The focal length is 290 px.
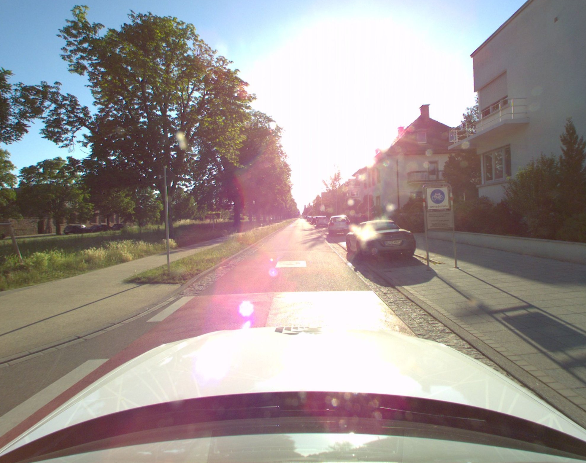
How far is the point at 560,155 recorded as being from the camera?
883 centimetres

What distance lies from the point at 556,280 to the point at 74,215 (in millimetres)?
51445

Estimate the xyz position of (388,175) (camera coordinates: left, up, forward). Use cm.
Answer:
(-1026, 598, 3070)

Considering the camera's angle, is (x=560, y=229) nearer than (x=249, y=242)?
Yes

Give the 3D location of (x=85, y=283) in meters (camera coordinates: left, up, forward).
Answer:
(5.11, -1.25, 7.19)

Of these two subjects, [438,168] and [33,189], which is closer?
[438,168]

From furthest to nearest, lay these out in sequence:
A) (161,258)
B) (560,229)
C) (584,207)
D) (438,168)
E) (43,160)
(43,160) > (438,168) > (161,258) > (584,207) > (560,229)

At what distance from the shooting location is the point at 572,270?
606cm

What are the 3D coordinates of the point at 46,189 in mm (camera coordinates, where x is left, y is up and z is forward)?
(31369, 5297, 36527)

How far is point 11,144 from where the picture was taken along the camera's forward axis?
27.4 ft

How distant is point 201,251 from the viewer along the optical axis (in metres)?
12.6

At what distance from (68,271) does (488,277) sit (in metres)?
11.2

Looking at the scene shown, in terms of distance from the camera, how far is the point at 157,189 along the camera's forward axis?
18.2 m

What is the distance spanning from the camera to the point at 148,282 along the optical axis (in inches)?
286

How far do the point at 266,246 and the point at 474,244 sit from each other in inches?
373

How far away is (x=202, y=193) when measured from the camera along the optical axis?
33.8m

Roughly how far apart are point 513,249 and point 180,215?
258ft

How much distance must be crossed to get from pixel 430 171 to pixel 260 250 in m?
23.1

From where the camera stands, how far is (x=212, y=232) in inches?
1029

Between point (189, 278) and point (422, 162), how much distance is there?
29.2 metres

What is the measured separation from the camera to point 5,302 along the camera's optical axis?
570 cm

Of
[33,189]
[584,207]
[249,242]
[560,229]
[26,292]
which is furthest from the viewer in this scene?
[33,189]

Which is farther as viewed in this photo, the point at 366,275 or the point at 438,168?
the point at 438,168
